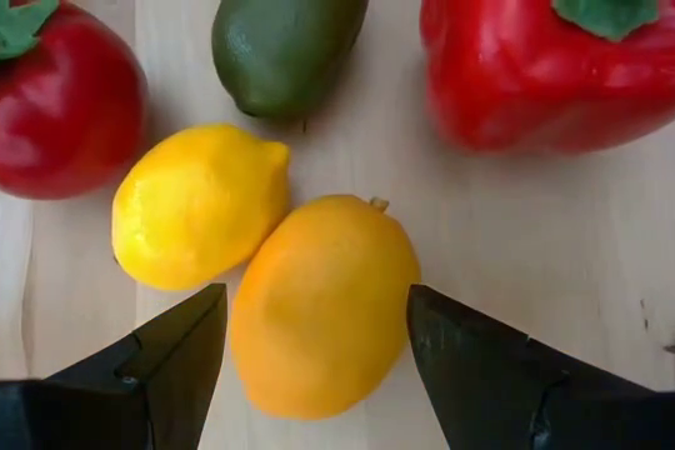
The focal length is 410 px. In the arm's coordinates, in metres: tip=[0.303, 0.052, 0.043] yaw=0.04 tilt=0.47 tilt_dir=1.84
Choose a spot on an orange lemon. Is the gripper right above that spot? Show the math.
Orange lemon: pixel (321, 304)
Spot straight below the gripper: (322, 299)
Offset right in the picture ≈ 0.000 m
Offset up in the picture ≈ -0.001 m
Picture right, in the arm's axes = (cos(yaw), sin(yaw)) = (cos(0.04), sin(0.04)) = (0.999, 0.040)
Picture up, in the arm's axes = (-sin(yaw), cos(yaw)) = (-0.040, 0.999)
Move = offset right × picture right + offset up × picture up = 0.000 × (0.999, 0.040) + (-0.001) × (-0.040, 0.999) = (0.000, -0.001) m
Target = tip + move = (0.303, 0.052) + (0.000, -0.001) = (0.303, 0.051) m
Length of the move = √(0.000² + (-0.001)²) = 0.001 m
Lined up (within 0.02 m)? 0.001 < 0.02, so yes
